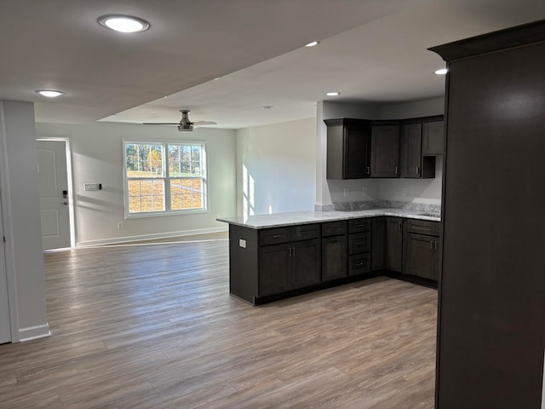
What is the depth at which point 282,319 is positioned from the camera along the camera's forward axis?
13.0 ft

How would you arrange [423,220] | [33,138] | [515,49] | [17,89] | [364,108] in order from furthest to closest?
[364,108], [423,220], [33,138], [17,89], [515,49]

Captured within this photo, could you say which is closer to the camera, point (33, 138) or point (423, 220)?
point (33, 138)

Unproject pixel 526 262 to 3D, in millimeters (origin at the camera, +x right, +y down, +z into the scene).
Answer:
(1178, 266, 1837)

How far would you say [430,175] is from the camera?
5379 mm

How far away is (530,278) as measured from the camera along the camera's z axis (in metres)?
1.83

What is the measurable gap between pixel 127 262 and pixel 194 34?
536 centimetres

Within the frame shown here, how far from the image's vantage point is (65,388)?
2754 millimetres

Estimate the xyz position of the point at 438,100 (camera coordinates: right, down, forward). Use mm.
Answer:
(2251, -1399, 5359)

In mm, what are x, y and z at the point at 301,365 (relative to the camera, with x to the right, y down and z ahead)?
(218, 1235, 3033)

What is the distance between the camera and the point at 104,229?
795cm

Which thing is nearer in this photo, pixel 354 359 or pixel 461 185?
pixel 461 185

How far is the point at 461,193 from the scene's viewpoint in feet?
6.79

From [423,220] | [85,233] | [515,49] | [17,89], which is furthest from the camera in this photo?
[85,233]

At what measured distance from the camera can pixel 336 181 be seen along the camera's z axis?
18.4ft

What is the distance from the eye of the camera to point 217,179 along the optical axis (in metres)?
9.48

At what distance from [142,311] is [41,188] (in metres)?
4.35

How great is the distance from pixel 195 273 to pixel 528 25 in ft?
16.1

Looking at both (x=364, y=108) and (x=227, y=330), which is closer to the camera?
(x=227, y=330)

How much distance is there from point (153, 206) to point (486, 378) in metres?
7.58

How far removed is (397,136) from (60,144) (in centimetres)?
597

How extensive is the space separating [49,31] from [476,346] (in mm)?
2543

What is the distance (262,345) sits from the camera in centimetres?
338
